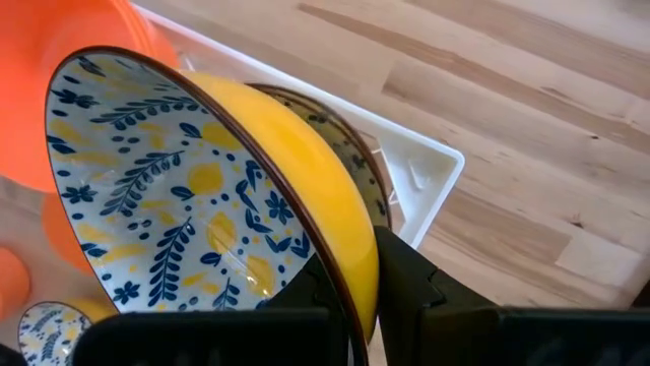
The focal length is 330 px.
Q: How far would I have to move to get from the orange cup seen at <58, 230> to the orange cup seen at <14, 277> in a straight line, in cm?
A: ~12.3 cm
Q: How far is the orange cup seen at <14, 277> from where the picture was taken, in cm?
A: ~42.7 cm
